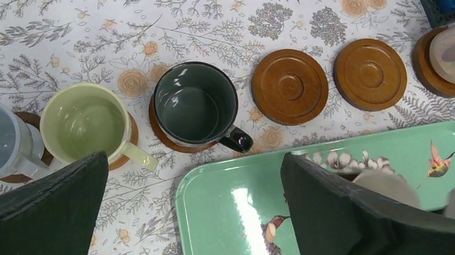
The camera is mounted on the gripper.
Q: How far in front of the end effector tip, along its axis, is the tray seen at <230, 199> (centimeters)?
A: approximately 10.5 cm
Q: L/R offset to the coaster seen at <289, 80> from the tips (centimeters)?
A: right by 13.0 cm
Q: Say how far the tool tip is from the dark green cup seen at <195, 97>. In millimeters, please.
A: approximately 274 mm
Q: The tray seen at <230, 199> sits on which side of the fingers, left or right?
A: right
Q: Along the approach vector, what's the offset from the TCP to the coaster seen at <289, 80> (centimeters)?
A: approximately 25.0 cm
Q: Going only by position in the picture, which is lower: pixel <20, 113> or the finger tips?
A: the finger tips
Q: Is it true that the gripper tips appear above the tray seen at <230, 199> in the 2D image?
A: yes
